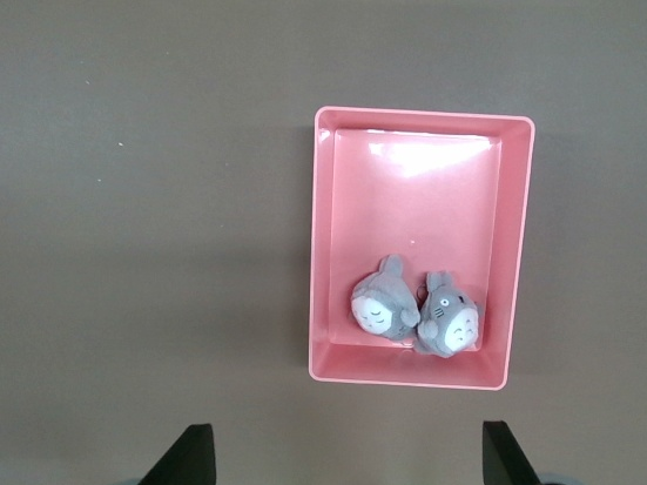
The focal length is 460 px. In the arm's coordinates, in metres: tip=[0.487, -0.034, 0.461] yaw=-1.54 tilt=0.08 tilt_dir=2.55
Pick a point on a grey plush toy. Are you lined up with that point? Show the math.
Grey plush toy: at (384, 307)
Where the gripper would land: (382, 248)
Offset right in the picture ≈ 0.004 m
Offset up in the picture ≈ -0.062 m
Picture right, in the arm's axes = (cos(yaw), sin(yaw)) = (cos(-1.54), sin(-1.54)) = (0.031, -1.000)
Picture up, in the arm's axes = (-sin(yaw), cos(yaw)) = (1.000, 0.031)
Move = offset right · picture right + offset up · picture up = 0.004 · (0.031, -1.000) + (-0.062) · (1.000, 0.031) = (-0.062, -0.006) m
Target = tip + move = (0.487, -0.034) + (-0.062, -0.006) = (0.425, -0.040) m
Length of the move = √((-0.062)² + (-0.006)²) = 0.062 m
Lined up (within 0.02 m)? 0.062 ≥ 0.02, so no
